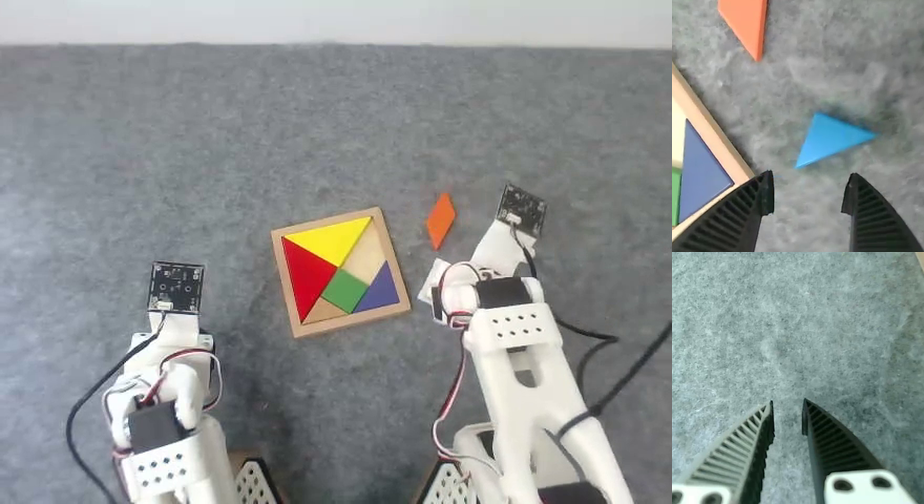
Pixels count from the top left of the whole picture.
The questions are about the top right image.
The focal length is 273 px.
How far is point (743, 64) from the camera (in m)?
0.160
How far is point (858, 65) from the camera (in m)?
0.147
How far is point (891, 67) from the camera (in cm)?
14.3
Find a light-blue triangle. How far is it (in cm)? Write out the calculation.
Location: (832, 139)
Edges: (820, 112), (836, 153)
Span in pixels = √((836 - 820)² + (153 - 112)²) = 44 px
True span ≈ 2.4 cm
Depth = focal length · true span / span in pixels = 273 · 2.4 / 44 = 14.9 cm
